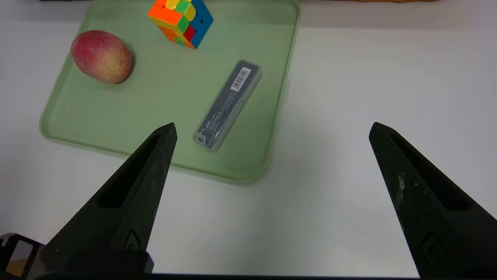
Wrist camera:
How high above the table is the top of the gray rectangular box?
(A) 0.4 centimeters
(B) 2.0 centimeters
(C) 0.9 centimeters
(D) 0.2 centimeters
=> B
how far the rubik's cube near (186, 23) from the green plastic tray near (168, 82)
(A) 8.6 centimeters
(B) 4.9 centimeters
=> A
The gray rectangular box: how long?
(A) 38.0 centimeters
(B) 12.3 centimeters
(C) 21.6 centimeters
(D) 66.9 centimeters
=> B
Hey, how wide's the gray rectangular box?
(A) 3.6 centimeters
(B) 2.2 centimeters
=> A
